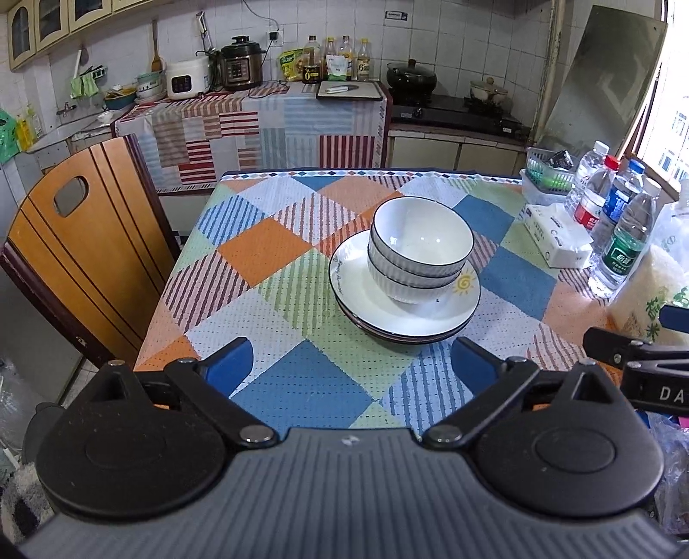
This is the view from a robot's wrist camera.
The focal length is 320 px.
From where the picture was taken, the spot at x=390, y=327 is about 37.6cm away.
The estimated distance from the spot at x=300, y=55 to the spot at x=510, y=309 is 158.6cm.
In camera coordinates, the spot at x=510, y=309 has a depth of 43.5cm.
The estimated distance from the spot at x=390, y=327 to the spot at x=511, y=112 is 170.3cm.
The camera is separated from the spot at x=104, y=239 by 50.1cm.
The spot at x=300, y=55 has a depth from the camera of 140.0cm.
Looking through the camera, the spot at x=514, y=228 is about 58.5cm away.
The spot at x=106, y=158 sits 48.7cm from the camera.
